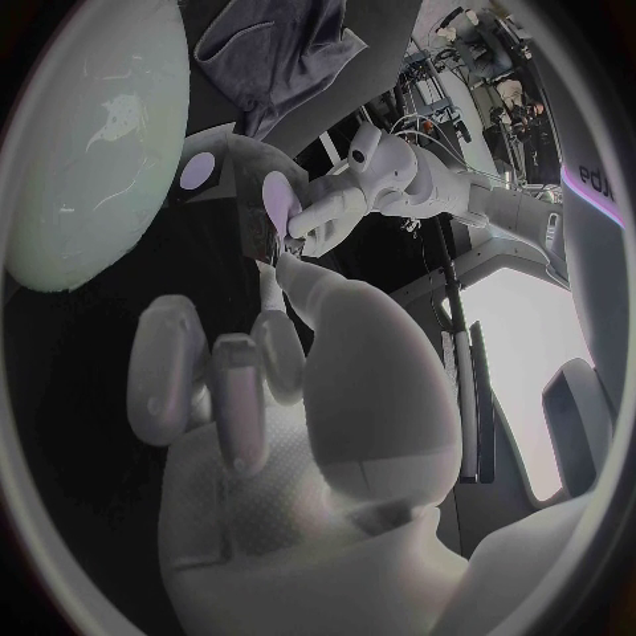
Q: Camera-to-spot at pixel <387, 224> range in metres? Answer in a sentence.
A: The camera sees the spot at pixel <387, 224> at a depth of 2.34m.
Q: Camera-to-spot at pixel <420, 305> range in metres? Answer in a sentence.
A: The camera sees the spot at pixel <420, 305> at a depth of 2.13m.
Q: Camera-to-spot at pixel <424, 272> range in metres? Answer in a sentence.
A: The camera sees the spot at pixel <424, 272> at a depth of 2.49m.
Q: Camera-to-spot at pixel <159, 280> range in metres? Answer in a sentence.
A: The camera sees the spot at pixel <159, 280> at a depth of 0.49m.
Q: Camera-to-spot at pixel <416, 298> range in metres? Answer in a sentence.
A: The camera sees the spot at pixel <416, 298> at a depth of 2.27m.
